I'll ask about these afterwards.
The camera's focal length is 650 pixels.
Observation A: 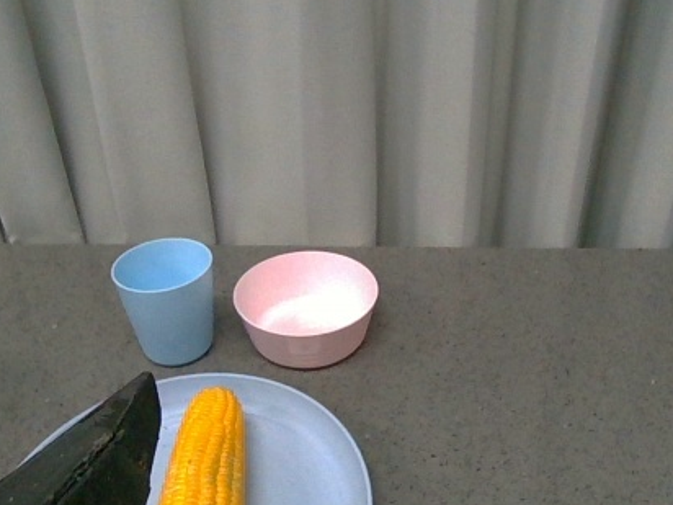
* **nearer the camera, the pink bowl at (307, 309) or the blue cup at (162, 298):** The blue cup
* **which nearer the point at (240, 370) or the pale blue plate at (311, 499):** The pale blue plate at (311, 499)
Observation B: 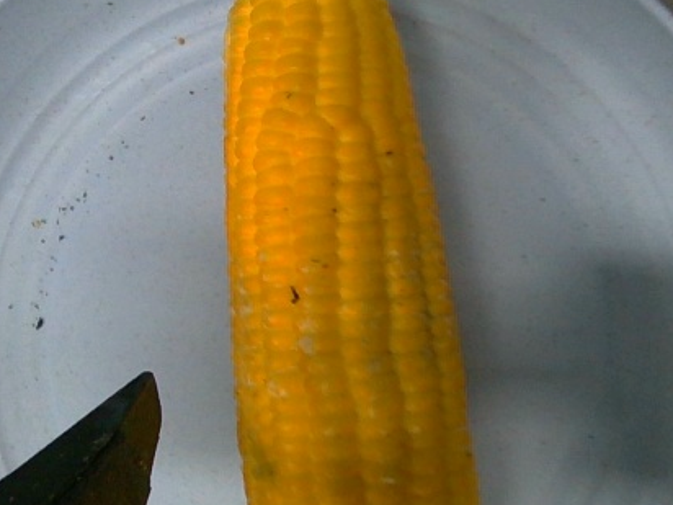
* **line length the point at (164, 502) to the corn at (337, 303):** 8.5 centimetres
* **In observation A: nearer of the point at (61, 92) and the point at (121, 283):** The point at (121, 283)
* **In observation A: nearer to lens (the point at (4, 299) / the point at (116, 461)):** The point at (116, 461)
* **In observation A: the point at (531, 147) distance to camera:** 65.6 centimetres
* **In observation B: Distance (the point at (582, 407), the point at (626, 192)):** 5.3 centimetres
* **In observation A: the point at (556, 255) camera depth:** 67.2 centimetres
